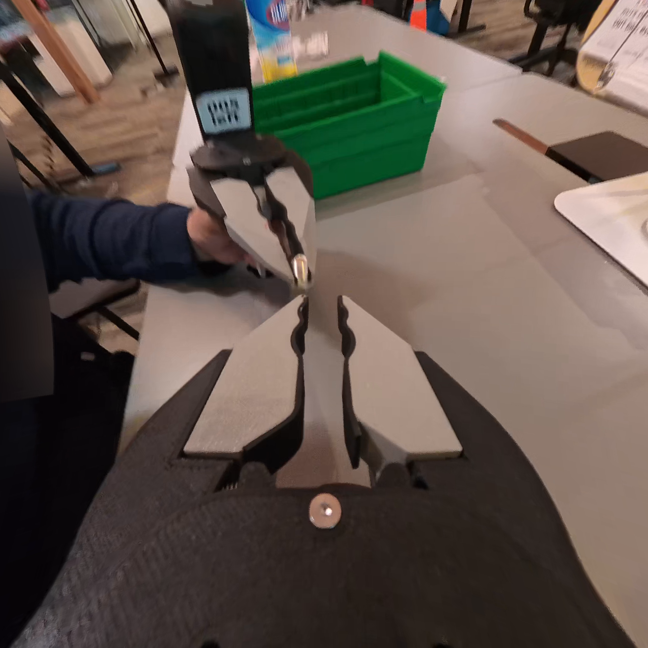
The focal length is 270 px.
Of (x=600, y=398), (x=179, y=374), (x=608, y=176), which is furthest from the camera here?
(x=608, y=176)

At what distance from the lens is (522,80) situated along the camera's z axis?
21.53 inches

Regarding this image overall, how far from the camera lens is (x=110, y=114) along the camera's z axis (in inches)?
134.48

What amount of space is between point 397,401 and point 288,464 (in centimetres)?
17.1

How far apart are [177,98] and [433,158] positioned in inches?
173.42

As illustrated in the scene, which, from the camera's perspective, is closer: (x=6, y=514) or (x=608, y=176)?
(x=6, y=514)

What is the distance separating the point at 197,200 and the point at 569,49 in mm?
3314

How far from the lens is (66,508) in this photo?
0.835ft

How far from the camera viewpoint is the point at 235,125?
0.741 feet

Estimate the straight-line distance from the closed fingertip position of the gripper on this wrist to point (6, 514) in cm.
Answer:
31.1

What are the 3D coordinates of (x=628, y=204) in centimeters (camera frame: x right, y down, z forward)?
(35.2, -13.8, 31.4)

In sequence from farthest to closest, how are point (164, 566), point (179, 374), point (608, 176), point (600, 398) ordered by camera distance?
point (608, 176), point (179, 374), point (600, 398), point (164, 566)

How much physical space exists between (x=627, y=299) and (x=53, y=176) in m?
3.78

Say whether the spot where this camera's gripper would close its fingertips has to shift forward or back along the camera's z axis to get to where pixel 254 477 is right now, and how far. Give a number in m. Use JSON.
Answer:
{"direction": "back", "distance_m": 0.095}

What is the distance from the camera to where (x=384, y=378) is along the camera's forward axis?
0.08m

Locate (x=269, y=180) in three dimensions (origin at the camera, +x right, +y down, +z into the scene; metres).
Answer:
(-0.041, -0.107, 0.203)

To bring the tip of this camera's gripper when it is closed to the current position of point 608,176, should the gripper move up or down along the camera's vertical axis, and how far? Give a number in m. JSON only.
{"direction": "up", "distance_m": 0.176}

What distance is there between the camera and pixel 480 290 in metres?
0.28

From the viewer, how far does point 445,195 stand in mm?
376

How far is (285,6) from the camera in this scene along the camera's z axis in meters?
0.57

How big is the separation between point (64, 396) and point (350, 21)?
1.53 metres

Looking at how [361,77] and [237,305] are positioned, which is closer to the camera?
[237,305]

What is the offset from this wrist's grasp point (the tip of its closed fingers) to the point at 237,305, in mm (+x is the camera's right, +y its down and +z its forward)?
(-101, -7, 164)

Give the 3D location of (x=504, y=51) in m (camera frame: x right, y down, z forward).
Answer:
(1.803, -2.718, 2.712)

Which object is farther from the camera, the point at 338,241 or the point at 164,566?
the point at 338,241

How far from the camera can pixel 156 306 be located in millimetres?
333

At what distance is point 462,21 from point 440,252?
471.5 centimetres
